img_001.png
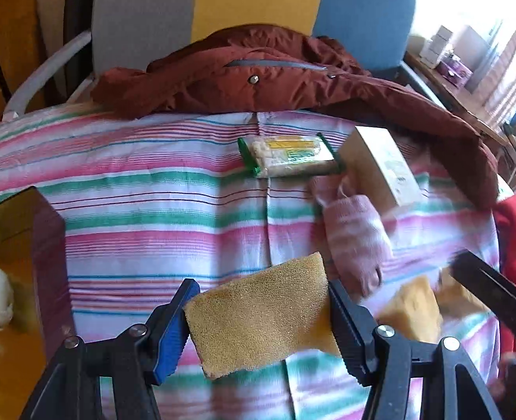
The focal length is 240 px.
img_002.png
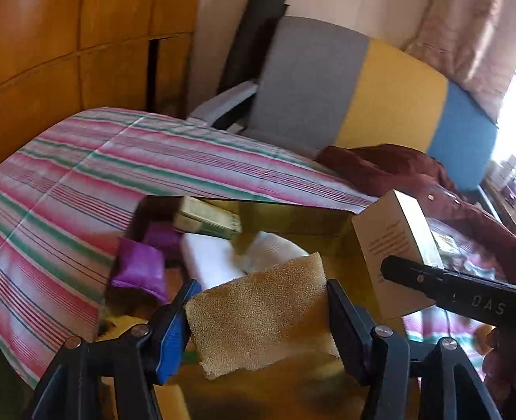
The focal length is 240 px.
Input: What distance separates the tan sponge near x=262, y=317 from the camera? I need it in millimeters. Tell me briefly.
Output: Close to 98 mm.
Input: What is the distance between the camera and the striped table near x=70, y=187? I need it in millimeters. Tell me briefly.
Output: Somewhere near 311 mm.
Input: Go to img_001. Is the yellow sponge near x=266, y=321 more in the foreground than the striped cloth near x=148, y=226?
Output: yes
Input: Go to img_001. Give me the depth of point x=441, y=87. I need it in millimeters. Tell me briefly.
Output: Looks like 668 mm.
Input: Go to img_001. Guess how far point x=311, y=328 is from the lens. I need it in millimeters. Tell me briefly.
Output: 94 mm, roughly.
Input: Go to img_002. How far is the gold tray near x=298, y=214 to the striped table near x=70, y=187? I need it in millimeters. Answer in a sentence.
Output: My estimate is 365 mm.
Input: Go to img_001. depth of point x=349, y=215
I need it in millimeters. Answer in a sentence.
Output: The camera is 198 mm from point x=349, y=215.
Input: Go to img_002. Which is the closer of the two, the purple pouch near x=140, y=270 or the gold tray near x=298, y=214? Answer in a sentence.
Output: Pretty sure it's the purple pouch.
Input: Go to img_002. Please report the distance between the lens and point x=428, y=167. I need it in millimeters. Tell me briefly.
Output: Around 509 mm.
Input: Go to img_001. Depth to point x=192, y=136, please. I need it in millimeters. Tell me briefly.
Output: 262 mm from the camera.
